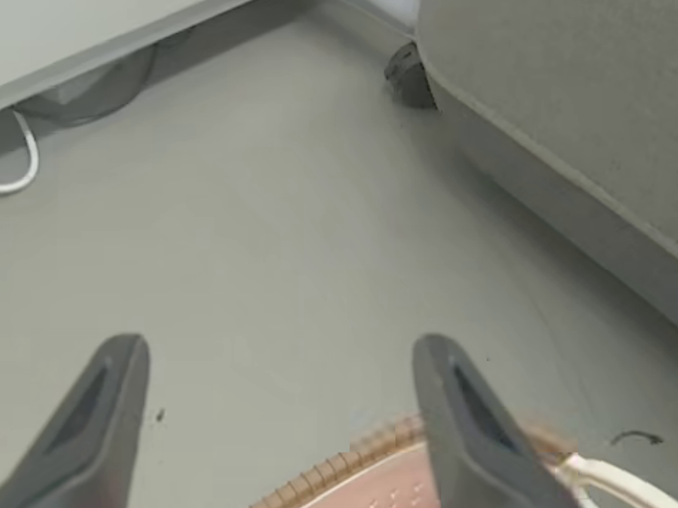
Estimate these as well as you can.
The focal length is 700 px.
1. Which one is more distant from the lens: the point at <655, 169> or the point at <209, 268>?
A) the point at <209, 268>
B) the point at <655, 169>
A
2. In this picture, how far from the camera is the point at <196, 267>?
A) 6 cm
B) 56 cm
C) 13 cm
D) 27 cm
B
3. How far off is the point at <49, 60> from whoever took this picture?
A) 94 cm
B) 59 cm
B
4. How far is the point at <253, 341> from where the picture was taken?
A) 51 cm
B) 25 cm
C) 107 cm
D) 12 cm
A
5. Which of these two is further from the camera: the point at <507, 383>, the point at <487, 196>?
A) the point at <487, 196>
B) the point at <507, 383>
A
